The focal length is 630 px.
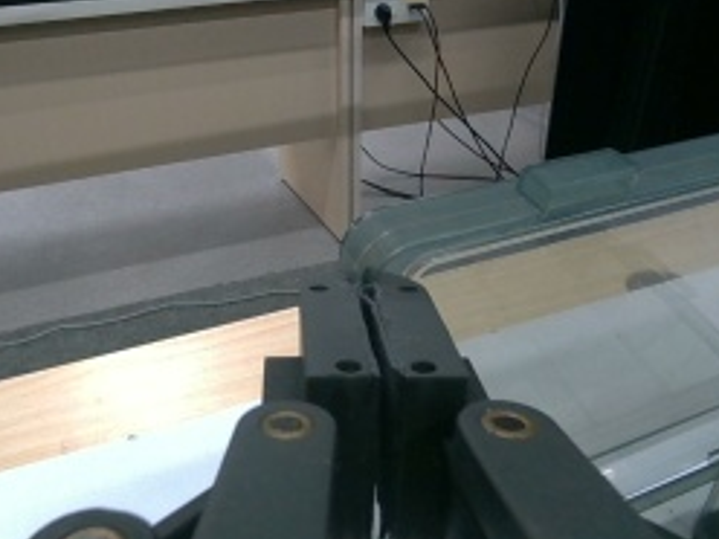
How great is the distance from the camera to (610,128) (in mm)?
1401

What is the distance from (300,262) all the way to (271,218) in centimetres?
30.3

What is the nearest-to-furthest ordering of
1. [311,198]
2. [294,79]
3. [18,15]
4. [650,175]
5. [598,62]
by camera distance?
[650,175] < [18,15] < [598,62] < [294,79] < [311,198]

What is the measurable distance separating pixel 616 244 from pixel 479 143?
5.035 feet

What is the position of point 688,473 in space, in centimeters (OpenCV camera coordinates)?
(11.4, 7.2, 22.8)

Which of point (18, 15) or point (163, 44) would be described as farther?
point (163, 44)

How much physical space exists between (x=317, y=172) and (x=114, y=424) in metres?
1.610

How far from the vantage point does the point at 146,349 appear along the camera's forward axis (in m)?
0.374

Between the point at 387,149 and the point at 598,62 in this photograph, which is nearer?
the point at 598,62

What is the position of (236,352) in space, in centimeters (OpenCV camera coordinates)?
(-7.4, 5.0, 37.2)

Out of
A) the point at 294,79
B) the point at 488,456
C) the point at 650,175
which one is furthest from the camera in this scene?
the point at 294,79

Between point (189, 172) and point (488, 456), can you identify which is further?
point (189, 172)

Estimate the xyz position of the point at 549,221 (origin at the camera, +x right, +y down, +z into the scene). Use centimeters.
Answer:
(4.1, -1.0, 14.2)

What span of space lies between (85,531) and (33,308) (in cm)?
166.4

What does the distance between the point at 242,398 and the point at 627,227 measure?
23.0 cm

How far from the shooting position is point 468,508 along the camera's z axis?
0.224 ft

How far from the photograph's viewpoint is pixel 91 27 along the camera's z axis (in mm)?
1269

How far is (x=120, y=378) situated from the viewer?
35.0 centimetres

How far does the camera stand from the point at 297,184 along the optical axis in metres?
2.100

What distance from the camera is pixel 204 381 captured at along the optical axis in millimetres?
350

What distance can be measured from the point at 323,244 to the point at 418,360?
5.722 ft

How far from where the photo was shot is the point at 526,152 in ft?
6.359

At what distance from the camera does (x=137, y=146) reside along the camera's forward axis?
4.742 ft
